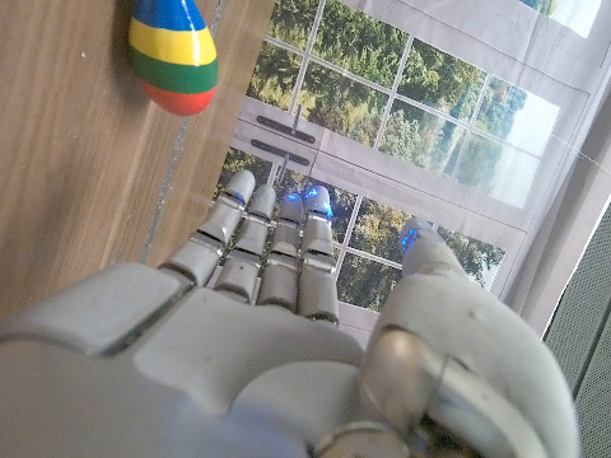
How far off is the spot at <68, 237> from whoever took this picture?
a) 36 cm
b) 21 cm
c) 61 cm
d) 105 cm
b) 21 cm
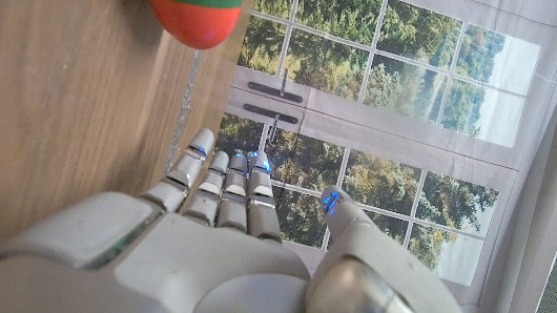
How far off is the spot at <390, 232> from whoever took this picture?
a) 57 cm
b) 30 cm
a) 57 cm
